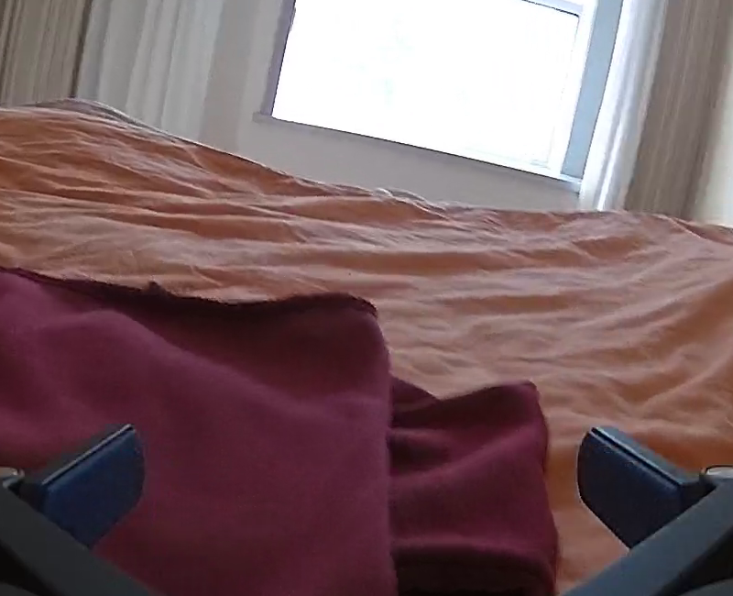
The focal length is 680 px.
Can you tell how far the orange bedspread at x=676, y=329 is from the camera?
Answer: 51.6 cm.
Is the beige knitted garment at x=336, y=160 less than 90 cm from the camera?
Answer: Beige knitted garment not found.
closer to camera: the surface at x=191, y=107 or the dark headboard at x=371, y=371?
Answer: Not in the image.
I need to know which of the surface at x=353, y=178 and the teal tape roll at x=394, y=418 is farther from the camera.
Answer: Teal tape roll not visible.
